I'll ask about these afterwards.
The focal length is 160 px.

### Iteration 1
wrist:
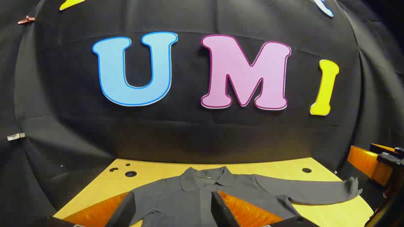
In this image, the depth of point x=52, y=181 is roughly 18.1 in.
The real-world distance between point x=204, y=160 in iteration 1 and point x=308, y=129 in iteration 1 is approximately 21.1 in.

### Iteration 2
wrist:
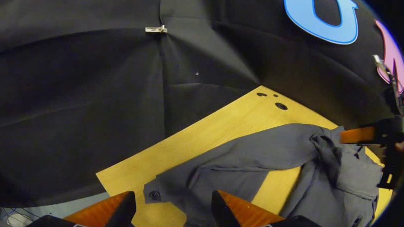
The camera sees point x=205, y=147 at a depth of 12.9 in.
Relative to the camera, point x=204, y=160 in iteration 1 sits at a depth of 27.5 in.
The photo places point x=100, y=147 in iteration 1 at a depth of 25.8 in.
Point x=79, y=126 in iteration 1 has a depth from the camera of 23.4 in.
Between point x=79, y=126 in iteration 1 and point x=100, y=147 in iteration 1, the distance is 6.2 in.
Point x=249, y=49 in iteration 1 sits 20.4 in from the camera.
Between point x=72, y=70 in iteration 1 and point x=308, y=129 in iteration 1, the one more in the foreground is point x=72, y=70 in iteration 1.
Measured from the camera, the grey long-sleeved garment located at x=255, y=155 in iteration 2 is 12.7 in away.
